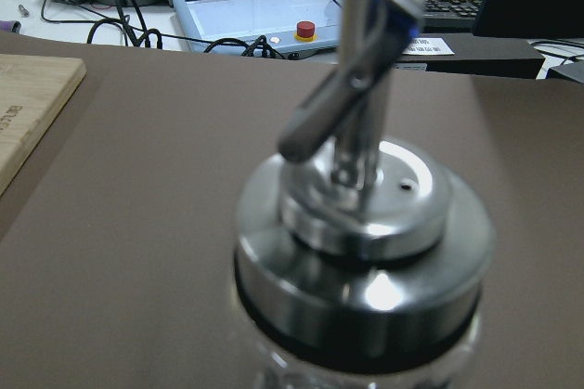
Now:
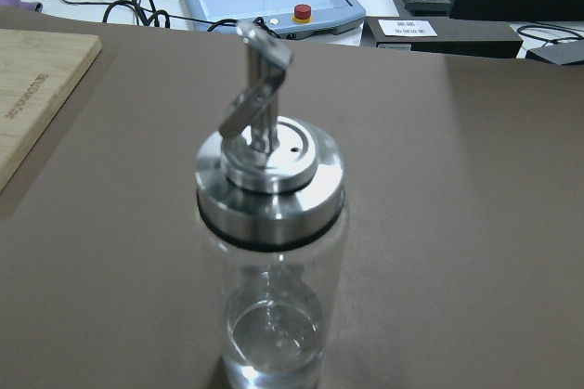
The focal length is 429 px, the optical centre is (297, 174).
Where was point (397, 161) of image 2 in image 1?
hidden
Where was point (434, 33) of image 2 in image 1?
[451, 51]
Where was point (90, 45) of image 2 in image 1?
[72, 70]
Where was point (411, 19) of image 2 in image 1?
[423, 36]
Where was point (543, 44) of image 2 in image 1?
[562, 61]
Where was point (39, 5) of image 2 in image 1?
[17, 24]
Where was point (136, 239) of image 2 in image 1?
[130, 317]
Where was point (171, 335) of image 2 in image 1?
out of view
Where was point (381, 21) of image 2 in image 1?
hidden
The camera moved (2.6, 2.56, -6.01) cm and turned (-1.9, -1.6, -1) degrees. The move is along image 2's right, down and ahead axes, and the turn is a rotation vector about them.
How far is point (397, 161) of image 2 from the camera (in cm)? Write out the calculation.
Match in image 1: hidden, so can't triangulate
Depth by eye ≈ 39.0 cm
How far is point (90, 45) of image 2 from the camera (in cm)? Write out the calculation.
Match in image 1: (72, 70)
Lens distortion: small
Corrected for the turn = (72, 70) rotated by (1.9, 1.6, 1) degrees = (87, 53)
Disparity in y = 53 - 45 = 8 px, too small to triangulate
Depth by eye ≈ 46.6 cm
